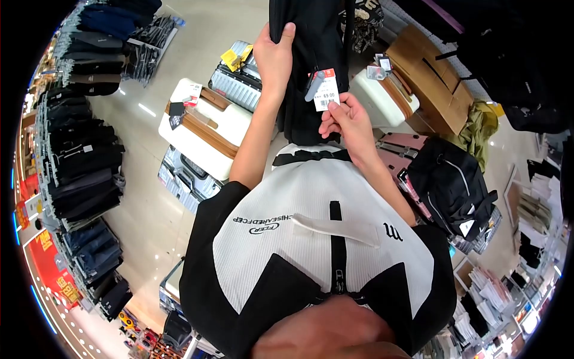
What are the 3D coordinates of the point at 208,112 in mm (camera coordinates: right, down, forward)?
(-362, -302, 673)

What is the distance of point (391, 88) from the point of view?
784 mm

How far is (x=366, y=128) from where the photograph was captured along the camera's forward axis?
275 millimetres

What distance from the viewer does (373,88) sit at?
800 mm

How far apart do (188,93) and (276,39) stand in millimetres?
654

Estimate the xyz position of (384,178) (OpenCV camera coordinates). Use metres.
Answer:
(0.160, -0.010, 0.298)

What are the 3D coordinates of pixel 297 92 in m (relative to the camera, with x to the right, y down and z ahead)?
(0.005, -0.163, 0.300)

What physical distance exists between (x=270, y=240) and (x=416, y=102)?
106.4 cm

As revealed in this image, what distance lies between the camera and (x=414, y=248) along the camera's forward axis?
0.686ft

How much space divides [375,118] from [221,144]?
843 mm

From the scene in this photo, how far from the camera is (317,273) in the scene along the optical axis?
0.17m

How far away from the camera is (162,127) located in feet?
2.47

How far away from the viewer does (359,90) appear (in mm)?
883

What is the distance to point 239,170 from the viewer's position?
1.075 feet

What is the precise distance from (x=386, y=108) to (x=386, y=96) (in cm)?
6.4

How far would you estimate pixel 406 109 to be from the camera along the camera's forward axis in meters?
0.81

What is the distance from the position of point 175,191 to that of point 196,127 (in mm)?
457
